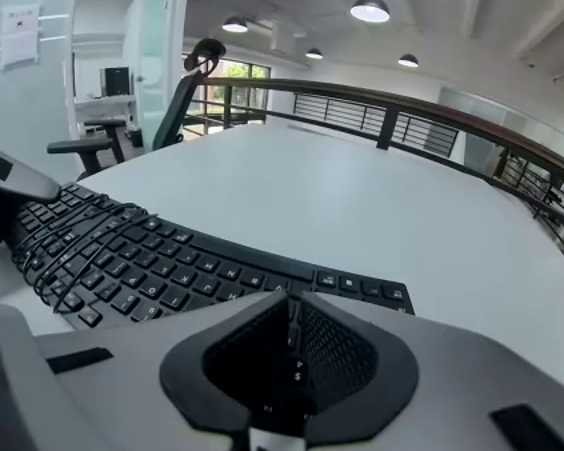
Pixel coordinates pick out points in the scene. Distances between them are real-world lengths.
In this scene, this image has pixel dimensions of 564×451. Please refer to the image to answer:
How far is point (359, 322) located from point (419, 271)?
170 millimetres

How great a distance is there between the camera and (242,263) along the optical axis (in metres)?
0.168

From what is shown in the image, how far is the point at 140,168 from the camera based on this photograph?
0.321 m

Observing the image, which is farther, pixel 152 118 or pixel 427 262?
pixel 152 118

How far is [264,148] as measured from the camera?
502 millimetres

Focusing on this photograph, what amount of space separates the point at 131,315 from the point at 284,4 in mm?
5666

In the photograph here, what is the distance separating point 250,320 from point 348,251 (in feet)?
0.524

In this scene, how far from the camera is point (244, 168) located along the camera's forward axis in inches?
14.79

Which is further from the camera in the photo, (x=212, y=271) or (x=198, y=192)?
(x=198, y=192)

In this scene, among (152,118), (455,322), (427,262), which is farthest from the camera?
(152,118)

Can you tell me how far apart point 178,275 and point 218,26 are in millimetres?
5280

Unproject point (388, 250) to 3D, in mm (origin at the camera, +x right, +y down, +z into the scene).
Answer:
(126, 32, 224)

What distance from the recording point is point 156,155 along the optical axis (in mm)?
384

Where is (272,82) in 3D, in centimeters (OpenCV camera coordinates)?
(-7.3, -93.0, 111.6)

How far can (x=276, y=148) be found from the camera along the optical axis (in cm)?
51.6

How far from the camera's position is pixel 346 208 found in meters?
0.293

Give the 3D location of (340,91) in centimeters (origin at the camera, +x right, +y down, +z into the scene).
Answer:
(30.5, -69.5, 88.3)

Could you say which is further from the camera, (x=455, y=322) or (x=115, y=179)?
(x=115, y=179)

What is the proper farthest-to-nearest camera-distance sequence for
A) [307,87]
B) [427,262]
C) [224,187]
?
[307,87] → [224,187] → [427,262]

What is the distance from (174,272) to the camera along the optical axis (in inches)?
5.72

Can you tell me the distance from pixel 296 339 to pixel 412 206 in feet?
1.065

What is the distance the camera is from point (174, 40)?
1.292 meters

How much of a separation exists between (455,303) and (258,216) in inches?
9.43
